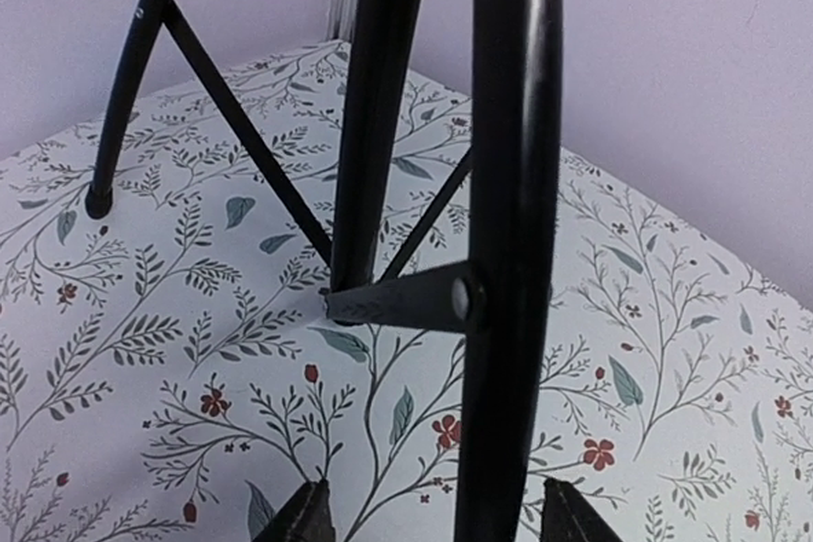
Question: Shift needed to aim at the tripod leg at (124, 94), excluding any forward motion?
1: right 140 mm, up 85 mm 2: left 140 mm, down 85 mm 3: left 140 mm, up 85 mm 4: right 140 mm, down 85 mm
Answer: 3: left 140 mm, up 85 mm

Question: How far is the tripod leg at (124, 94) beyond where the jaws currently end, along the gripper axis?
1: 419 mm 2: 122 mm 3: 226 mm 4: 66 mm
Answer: 2: 122 mm

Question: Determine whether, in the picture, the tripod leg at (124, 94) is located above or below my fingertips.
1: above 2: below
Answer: 1: above

